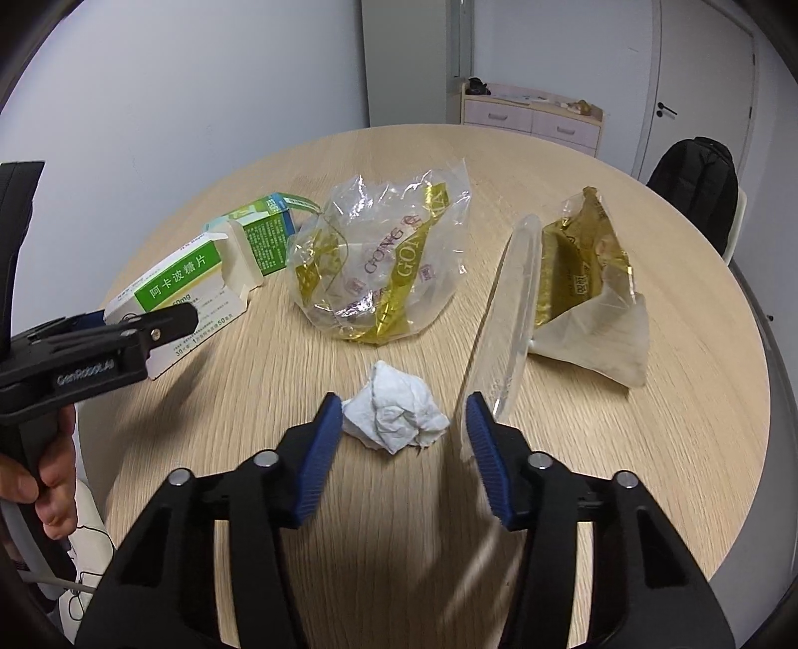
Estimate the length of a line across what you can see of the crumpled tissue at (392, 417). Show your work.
Physical size ~ 3.8 cm
Edges: (368, 447), (424, 381)
Size in pixels = sqrt((424 - 368)**2 + (447 - 381)**2) = 87 px
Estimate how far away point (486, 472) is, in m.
0.085
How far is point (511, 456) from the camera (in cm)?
8.0
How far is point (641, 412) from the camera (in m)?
0.131
